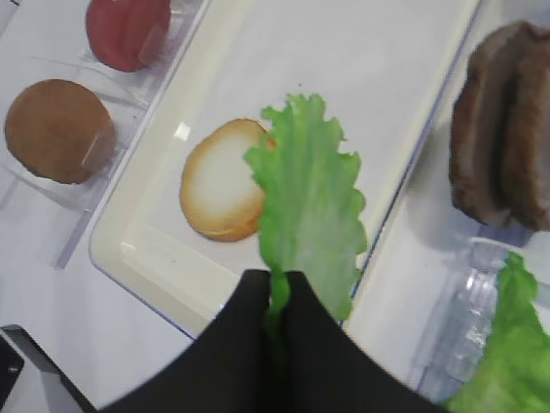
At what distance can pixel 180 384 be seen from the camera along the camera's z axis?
0.223 feet

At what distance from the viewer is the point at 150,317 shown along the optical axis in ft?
1.257

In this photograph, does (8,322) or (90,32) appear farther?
(8,322)

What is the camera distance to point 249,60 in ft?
1.355

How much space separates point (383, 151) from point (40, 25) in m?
0.614

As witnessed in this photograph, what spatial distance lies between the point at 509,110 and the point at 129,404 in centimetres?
18.0

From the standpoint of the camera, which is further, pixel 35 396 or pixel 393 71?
pixel 35 396

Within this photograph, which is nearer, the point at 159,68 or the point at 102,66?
the point at 159,68

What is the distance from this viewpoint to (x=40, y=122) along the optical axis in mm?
427

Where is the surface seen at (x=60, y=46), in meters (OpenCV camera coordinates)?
(-0.287, -0.215, 0.641)

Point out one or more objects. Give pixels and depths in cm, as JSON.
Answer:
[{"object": "lettuce", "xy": [311, 204], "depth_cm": 13.9}]

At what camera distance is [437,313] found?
0.867 feet

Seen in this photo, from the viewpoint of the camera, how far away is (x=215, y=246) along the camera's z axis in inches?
14.39

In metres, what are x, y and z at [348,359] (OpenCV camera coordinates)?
(0.012, 0.025, 0.077)

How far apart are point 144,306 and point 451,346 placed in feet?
0.794

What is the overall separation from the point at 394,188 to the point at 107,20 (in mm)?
313

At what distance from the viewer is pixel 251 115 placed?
390mm

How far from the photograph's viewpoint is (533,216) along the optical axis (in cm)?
19.7
